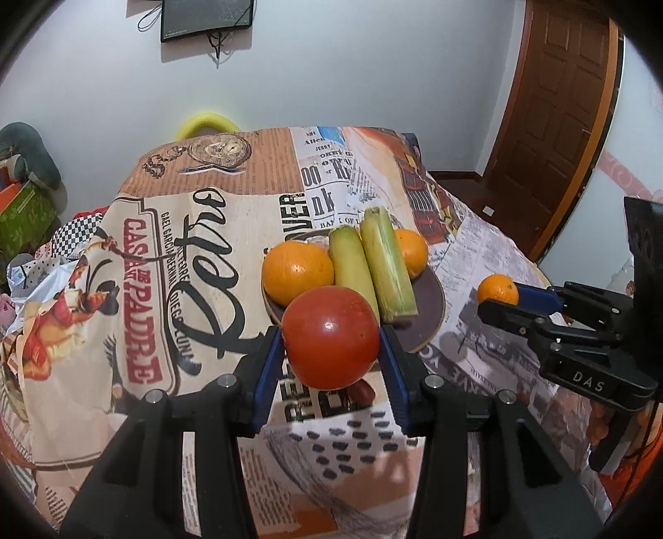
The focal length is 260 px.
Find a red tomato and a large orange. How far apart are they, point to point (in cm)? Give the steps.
Red tomato: pixel (330, 330), depth ~ 9.9 cm
Large orange: pixel (413, 246), depth ~ 27.0 cm
Offset in the image plane ~ 10.2 cm
Depth offset = 27.0 - 9.9 = 17.1 cm
Total distance = sqrt(offset in the image plane**2 + depth offset**2) = sqrt(10.2**2 + 17.1**2) = 19.9 cm
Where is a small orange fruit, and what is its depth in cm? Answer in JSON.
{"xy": [295, 268], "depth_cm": 21.3}
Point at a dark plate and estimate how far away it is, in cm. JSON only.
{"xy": [415, 333], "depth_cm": 22.7}
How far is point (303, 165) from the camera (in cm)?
45.0
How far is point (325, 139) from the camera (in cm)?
49.5
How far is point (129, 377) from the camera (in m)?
0.15
